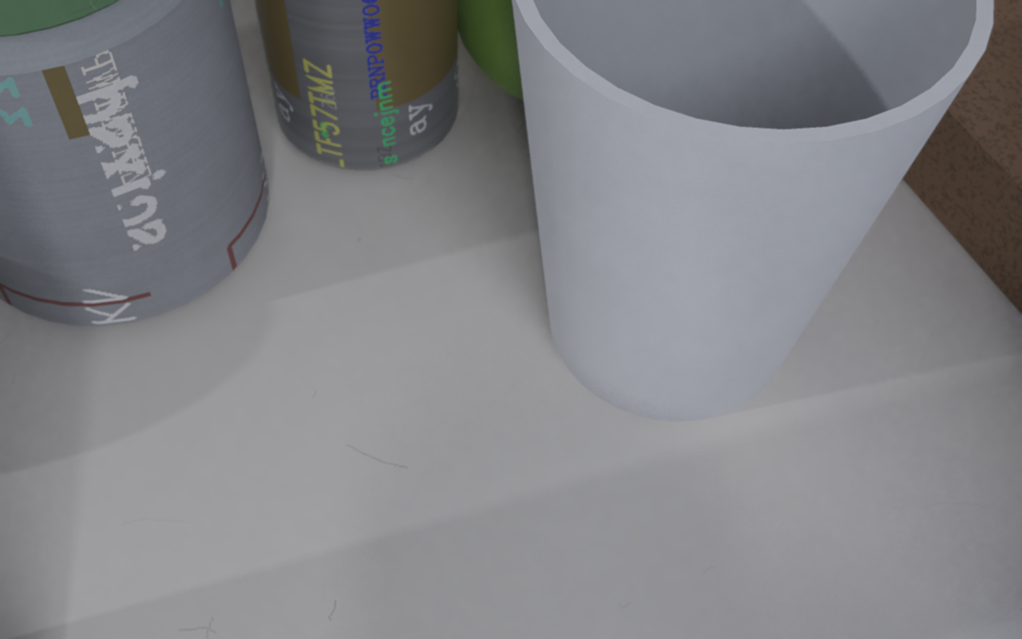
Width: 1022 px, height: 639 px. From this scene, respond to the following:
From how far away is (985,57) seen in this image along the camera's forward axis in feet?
1.046

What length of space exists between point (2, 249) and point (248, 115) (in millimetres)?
65

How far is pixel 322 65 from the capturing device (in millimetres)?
297

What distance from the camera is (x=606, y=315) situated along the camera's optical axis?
0.838 ft

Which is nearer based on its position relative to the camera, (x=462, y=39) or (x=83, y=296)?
(x=83, y=296)

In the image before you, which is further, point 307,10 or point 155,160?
point 307,10

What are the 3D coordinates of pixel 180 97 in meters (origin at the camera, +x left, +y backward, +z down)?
(0.071, -0.253, -0.048)

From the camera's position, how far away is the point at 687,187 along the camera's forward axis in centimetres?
20.4

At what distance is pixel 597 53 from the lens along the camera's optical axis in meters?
0.268

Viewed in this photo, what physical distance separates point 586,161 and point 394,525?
0.103m

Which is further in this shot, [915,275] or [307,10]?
[915,275]

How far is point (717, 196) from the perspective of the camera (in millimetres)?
205

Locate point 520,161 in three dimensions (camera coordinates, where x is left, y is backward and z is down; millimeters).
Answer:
(-3, -337, -45)

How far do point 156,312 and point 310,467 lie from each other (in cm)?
5.7

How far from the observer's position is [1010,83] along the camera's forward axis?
0.313 m

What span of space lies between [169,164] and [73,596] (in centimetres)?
9.7

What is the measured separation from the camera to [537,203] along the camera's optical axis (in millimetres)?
256

